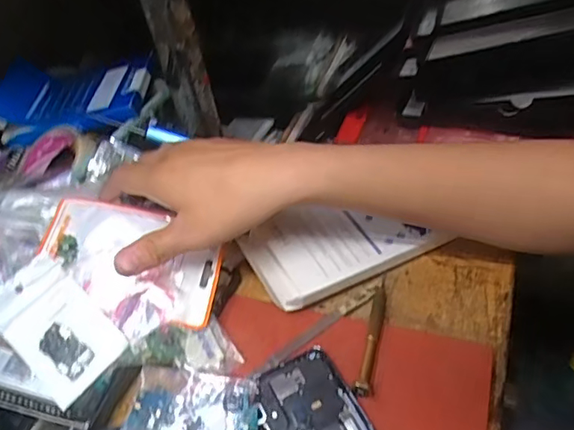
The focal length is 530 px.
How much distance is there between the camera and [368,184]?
351mm

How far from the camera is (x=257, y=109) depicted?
2.677 feet

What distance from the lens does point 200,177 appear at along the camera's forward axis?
35.3 cm

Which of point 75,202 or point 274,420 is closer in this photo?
point 274,420

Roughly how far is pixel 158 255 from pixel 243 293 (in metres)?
0.097

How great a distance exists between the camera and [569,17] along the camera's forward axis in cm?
58.0

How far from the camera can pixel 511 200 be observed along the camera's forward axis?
362 mm

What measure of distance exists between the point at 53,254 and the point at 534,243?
35.1cm

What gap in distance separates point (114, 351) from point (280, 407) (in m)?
0.120

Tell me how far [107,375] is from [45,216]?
142mm

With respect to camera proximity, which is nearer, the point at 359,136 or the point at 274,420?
the point at 274,420

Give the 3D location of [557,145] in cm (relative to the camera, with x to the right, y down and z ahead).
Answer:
(18.8, -4.9, 37.1)

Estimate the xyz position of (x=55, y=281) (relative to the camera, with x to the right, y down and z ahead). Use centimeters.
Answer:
(-16.6, 4.7, 38.4)

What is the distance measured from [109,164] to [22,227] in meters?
0.094

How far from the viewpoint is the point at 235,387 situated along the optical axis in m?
0.353

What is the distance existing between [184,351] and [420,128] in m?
0.386

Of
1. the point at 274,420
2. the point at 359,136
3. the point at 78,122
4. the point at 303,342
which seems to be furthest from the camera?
the point at 359,136

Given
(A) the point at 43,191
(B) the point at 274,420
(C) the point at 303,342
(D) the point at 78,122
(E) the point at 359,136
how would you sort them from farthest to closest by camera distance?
(E) the point at 359,136 → (D) the point at 78,122 → (A) the point at 43,191 → (C) the point at 303,342 → (B) the point at 274,420

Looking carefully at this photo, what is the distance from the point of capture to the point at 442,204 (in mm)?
364

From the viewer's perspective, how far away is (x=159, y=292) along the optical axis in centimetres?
38.9

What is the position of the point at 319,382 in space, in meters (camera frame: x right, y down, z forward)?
(0.022, 0.114, 0.362)

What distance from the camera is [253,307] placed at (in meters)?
0.425

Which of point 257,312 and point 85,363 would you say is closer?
point 85,363
